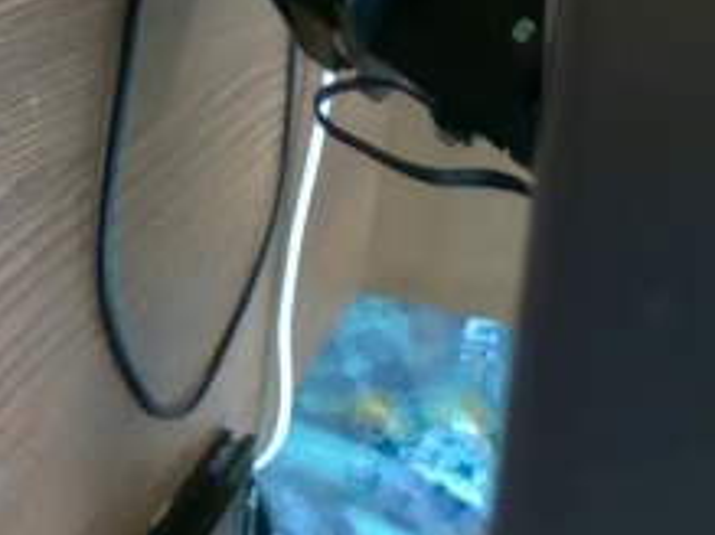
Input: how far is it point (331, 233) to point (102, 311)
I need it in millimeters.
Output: Roughly 393 mm.
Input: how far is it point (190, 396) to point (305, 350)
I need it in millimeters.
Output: Roughly 250 mm.
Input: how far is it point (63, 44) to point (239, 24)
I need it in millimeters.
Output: Roughly 166 mm.
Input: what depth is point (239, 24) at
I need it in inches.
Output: Roughly 19.9 in.
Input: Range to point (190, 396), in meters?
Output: Roughly 0.540 m.
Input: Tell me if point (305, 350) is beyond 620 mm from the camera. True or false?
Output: True.
